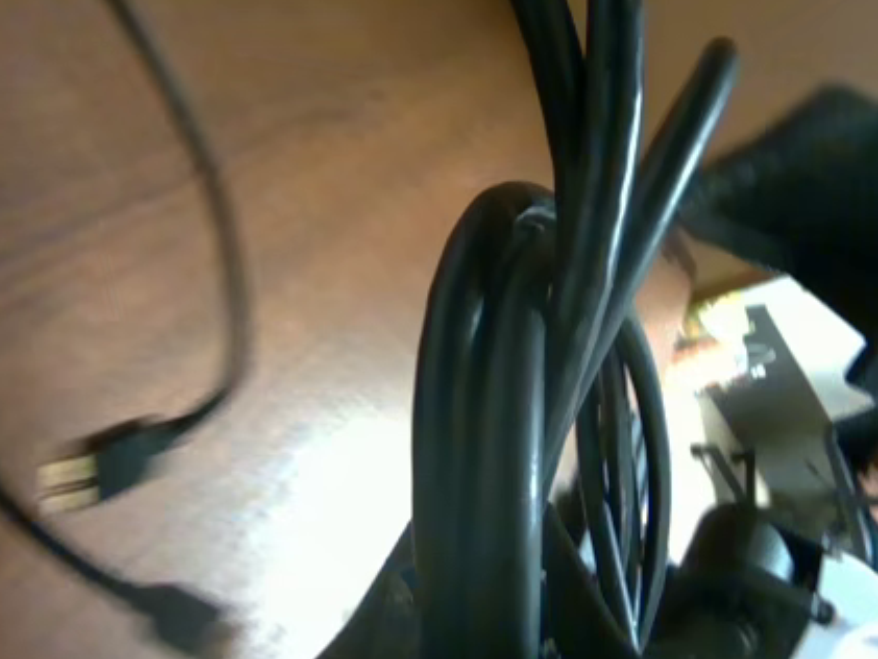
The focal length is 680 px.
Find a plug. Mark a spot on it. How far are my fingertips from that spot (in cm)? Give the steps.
Where the fingertips would meet: pixel (493, 537), depth ≈ 9.5 cm
Plug: pixel (107, 464), depth ≈ 27.8 cm
Forward = object depth - fingertip depth = 27.8 - 9.5 = 18.3 cm
Right of the fingertips ≈ -16.1 cm
Down from the fingertips ≈ 3.5 cm
Straight-line distance = √(forward² + right² + down²) = √(18.3² + (-16.1)² + 3.5²) = 24.6 cm
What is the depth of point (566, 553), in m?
0.075
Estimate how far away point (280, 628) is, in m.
0.310
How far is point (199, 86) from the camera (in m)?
0.378
